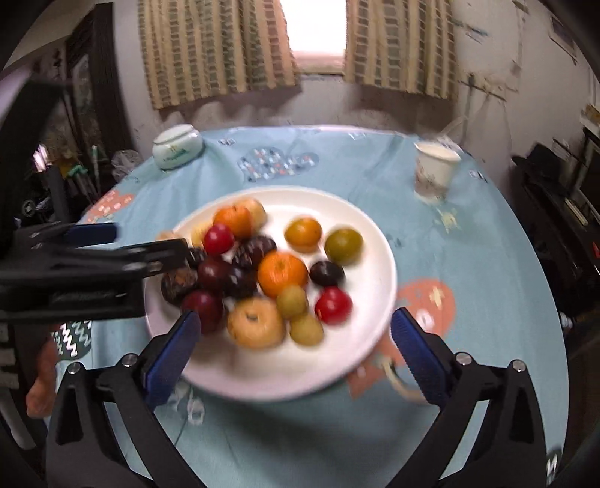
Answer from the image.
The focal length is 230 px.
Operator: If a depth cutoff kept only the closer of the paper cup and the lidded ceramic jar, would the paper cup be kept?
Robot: yes
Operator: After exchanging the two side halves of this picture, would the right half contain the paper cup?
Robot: no
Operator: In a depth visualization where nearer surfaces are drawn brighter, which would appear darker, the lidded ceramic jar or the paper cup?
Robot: the lidded ceramic jar
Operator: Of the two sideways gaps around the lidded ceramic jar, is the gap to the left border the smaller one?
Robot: yes
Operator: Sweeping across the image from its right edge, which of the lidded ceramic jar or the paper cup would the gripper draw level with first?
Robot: the paper cup
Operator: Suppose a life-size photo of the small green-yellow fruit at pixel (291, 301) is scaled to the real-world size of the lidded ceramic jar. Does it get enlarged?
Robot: yes
